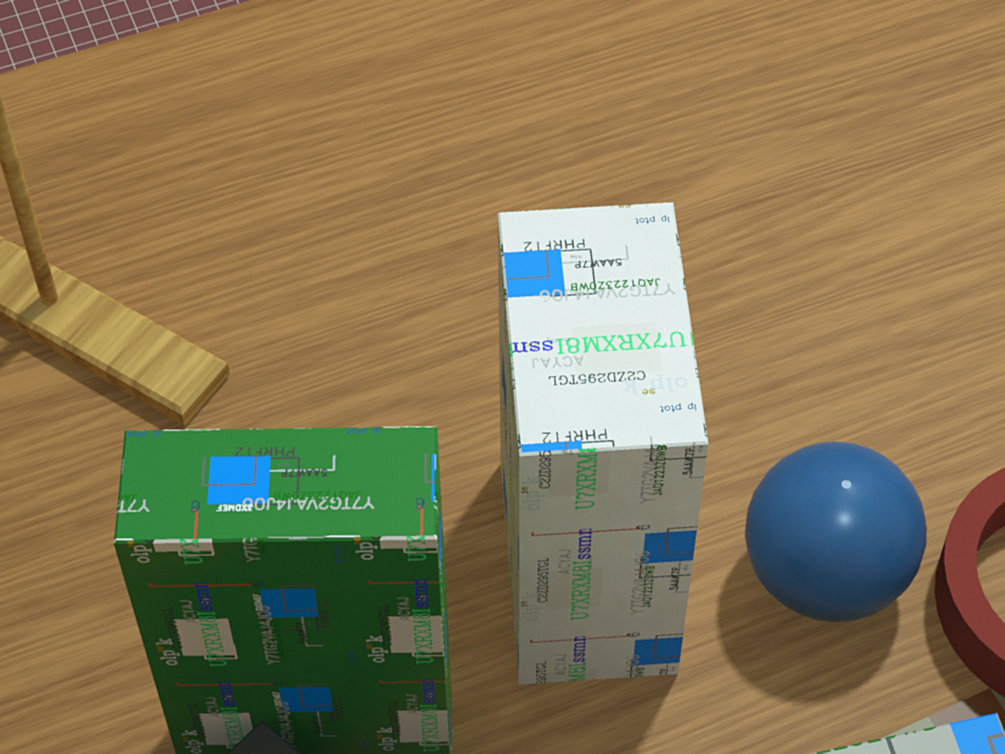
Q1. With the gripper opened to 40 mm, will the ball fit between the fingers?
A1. no

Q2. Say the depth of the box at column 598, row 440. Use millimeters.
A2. Depth: 705 mm.

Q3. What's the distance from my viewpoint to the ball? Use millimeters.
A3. About 799 mm from the camera.

